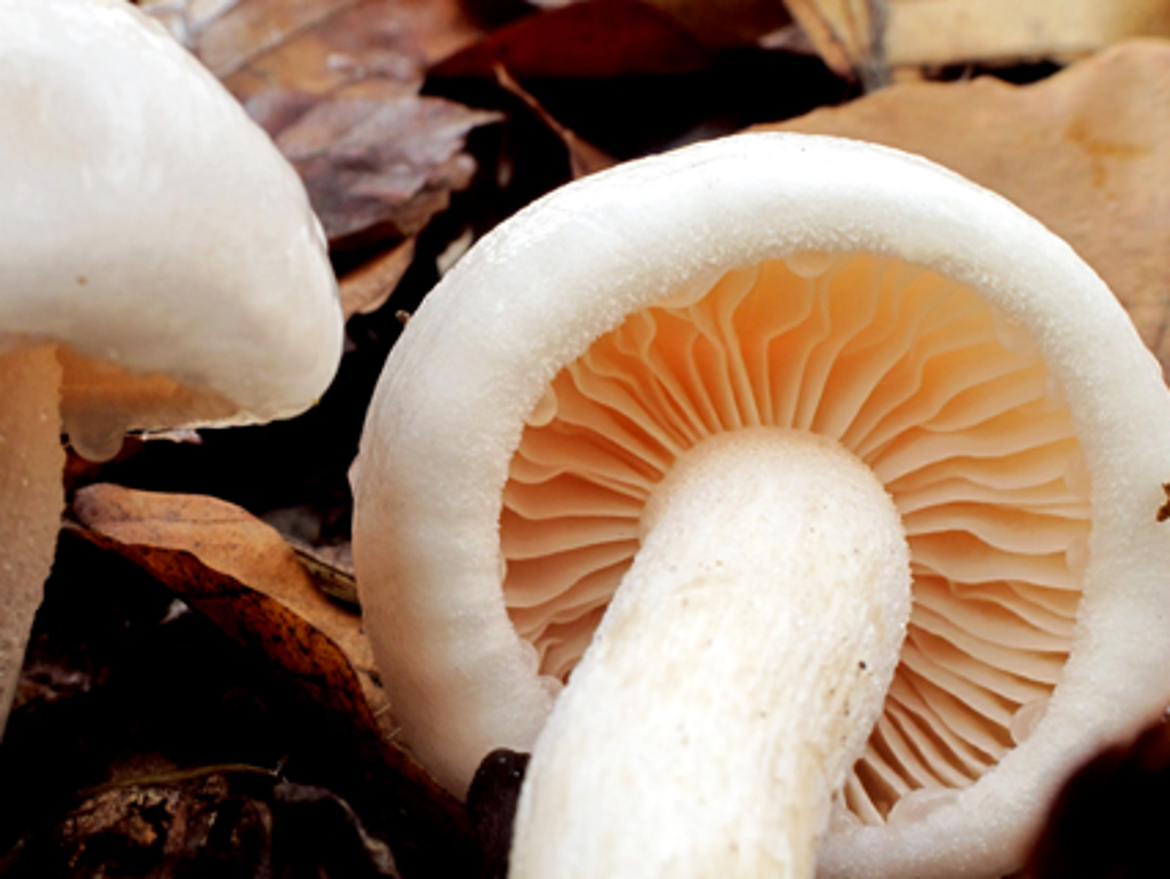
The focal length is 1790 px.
### The fallen leaf at (273, 624) — depth? Roughly is fine.
I'd estimate 13 centimetres.

### I'd like to know the width of the mushroom gills at (885, 413). Roughly is fine.
Close to 4 centimetres.

### how far away is the mushroom gills at (885, 413) from the camera in this shot
Roughly is fine.
Depth: 13 centimetres.

